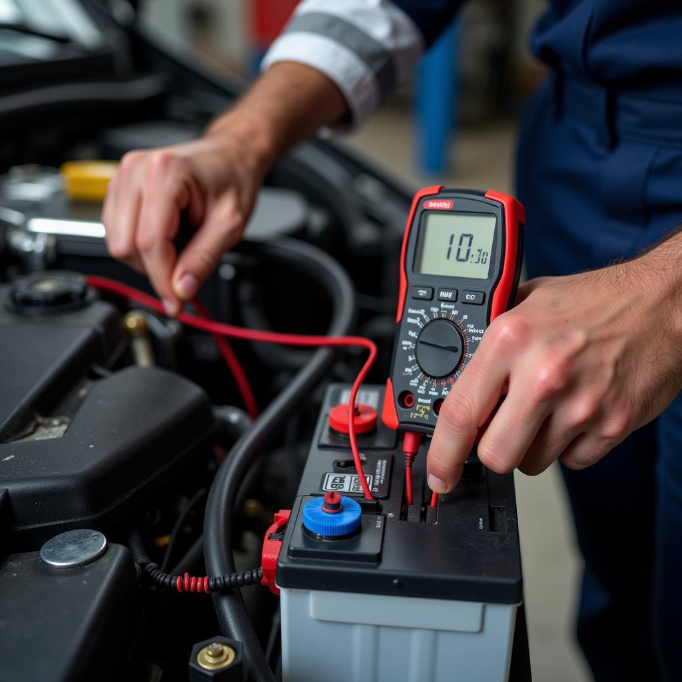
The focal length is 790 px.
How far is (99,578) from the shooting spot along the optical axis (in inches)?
17.6

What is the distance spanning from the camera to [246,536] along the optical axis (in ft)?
2.32

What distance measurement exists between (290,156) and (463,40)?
12.1 feet

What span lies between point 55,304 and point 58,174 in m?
0.43

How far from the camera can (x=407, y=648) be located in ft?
1.53

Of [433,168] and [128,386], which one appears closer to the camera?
[128,386]

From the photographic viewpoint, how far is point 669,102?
79cm

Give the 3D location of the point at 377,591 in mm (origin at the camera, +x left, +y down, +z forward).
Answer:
(-21, 139, 439)

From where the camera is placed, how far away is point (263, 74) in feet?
3.25

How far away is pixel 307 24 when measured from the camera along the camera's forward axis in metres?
0.95

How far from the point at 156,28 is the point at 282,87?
532 cm

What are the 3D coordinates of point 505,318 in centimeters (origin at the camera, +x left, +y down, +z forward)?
(-10, -1, 49)

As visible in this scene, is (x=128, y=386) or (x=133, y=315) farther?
(x=133, y=315)

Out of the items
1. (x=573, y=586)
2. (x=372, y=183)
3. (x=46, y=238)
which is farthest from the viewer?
(x=573, y=586)

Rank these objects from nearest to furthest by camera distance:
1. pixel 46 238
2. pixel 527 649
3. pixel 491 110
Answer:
1. pixel 527 649
2. pixel 46 238
3. pixel 491 110

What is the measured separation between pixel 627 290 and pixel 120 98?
995 mm

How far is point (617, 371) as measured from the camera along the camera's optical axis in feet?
1.64

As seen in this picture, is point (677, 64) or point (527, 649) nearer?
point (527, 649)

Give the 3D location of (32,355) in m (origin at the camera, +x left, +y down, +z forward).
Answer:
(0.25, 0.01, 0.65)

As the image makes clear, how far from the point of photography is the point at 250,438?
0.62 meters

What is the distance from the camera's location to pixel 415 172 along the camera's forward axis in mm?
4082

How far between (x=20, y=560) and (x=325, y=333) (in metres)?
0.70

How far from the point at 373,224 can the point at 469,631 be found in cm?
82
